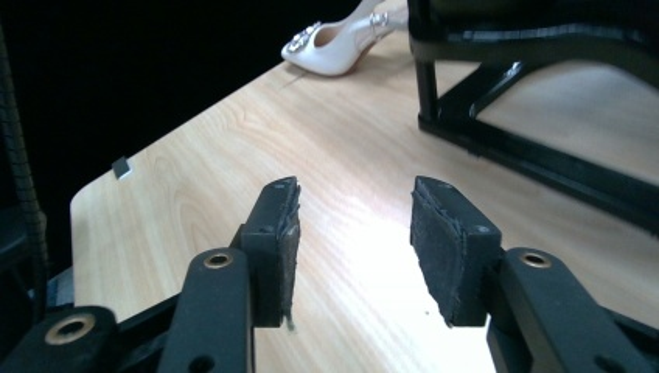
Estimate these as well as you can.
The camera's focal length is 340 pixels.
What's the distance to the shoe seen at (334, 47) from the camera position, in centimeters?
Around 41.9 centimeters
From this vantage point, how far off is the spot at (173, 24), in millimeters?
Around 881 millimeters
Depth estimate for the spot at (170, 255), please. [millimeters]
Around 315 millimeters
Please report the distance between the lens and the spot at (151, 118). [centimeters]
Around 96.1 centimeters
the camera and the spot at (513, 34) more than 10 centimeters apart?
Yes
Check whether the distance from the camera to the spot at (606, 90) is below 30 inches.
Yes
